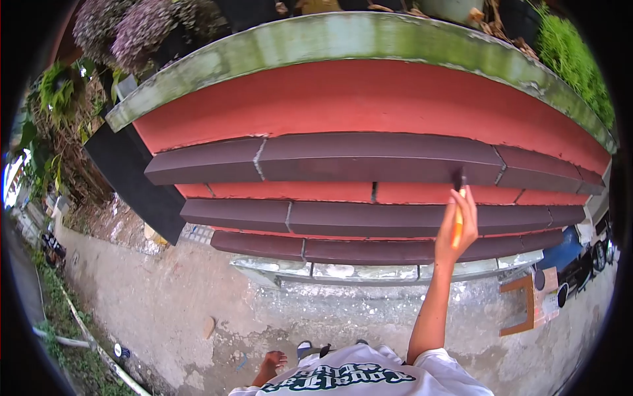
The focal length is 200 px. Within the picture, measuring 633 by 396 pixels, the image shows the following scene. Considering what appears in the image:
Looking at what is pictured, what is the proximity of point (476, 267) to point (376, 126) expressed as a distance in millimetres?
1108

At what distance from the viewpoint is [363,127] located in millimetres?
431

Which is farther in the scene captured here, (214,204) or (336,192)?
(214,204)

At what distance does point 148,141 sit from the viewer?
1.742 ft

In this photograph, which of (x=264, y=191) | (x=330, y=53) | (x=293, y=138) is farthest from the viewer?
(x=264, y=191)

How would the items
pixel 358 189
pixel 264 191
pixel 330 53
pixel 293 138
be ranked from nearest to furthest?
pixel 330 53 < pixel 293 138 < pixel 358 189 < pixel 264 191

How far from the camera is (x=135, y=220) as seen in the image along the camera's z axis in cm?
253.6

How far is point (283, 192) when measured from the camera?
684 millimetres

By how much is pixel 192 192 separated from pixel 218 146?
375mm

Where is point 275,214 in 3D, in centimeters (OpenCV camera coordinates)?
(-14.4, 5.1, 69.1)

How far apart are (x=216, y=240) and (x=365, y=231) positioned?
2.438ft

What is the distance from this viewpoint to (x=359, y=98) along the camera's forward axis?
1.287 feet

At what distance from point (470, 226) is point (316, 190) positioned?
1.517 feet

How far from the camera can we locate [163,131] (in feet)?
1.646

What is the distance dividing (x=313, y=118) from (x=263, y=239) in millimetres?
676

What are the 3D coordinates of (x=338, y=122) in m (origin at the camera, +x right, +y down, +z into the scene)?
(0.050, -0.174, 0.435)

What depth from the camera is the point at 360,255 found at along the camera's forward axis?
0.821m

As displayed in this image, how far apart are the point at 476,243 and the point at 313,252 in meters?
0.842

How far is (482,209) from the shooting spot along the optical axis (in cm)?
67.0

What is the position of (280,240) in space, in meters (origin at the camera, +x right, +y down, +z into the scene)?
(-0.173, 0.191, 0.929)

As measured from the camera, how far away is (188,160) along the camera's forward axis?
52.9cm

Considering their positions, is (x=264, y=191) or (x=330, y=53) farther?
(x=264, y=191)

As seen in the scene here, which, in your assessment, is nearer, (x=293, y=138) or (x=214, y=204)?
(x=293, y=138)
